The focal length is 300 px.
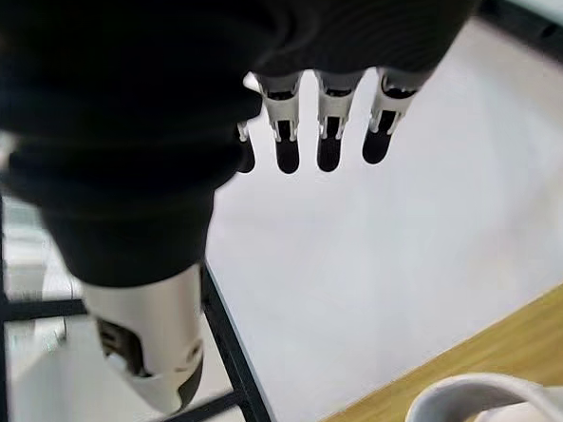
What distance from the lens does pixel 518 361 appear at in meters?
0.23

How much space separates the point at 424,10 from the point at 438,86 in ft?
1.17

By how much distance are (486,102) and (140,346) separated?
1.296ft

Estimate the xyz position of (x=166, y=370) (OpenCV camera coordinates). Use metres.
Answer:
(-0.030, 0.042, 0.075)

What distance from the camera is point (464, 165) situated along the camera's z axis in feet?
1.09

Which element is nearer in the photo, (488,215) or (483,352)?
(483,352)

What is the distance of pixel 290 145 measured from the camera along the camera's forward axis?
0.587 ft

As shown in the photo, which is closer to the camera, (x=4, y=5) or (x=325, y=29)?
(x=4, y=5)

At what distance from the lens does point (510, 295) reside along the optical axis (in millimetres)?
282

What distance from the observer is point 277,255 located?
1.542ft

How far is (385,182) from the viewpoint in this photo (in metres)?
0.39

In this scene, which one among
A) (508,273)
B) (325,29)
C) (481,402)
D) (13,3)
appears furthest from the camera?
(508,273)

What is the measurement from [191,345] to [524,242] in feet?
1.08

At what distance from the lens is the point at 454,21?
7.0 cm

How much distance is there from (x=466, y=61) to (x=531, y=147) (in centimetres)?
12.5

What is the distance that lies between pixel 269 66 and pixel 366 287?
1.122 ft

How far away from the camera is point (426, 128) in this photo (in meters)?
0.37

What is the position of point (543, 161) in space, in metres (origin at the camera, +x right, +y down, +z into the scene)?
(0.249, -0.047, 0.291)

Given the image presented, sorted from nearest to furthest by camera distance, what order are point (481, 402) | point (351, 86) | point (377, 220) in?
point (351, 86) < point (481, 402) < point (377, 220)

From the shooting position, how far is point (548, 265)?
0.27 metres

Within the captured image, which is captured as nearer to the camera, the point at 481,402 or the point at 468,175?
the point at 481,402

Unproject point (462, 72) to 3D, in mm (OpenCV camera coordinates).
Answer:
(207, -157, 354)

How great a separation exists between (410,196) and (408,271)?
3.52 inches
